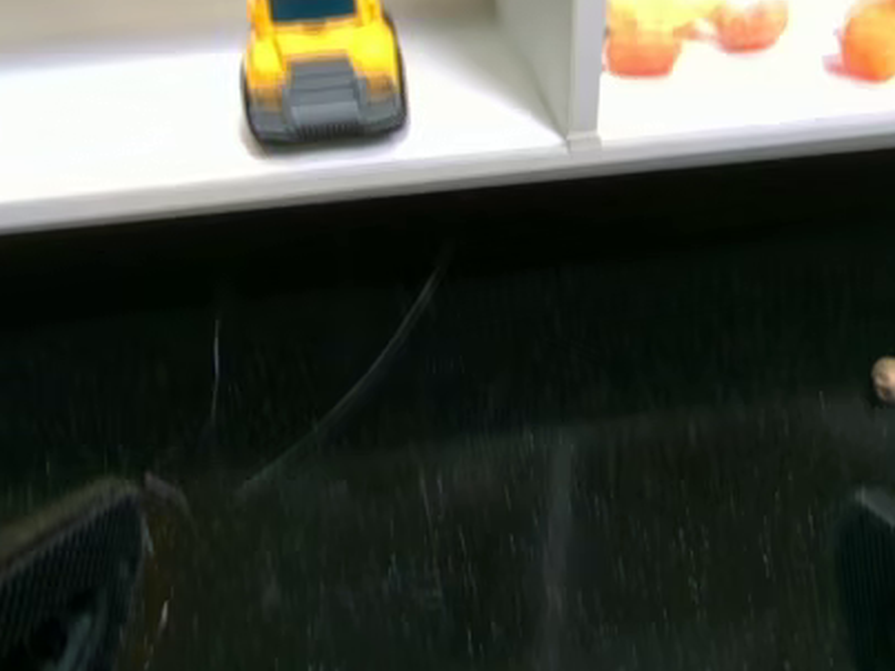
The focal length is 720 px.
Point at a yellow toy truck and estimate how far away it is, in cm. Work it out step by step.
Location: (323, 74)
Edges: (249, 37), (388, 22)
Span in pixels = √((388 − 249)² + (37 − 22)²) = 140 px
True span ≈ 5.3 cm
Depth = focal length × true span / span in pixels = 720 × 5.3 / 140 = 27.3 cm
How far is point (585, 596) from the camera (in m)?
0.232
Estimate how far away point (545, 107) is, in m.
0.307
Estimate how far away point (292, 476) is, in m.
0.278
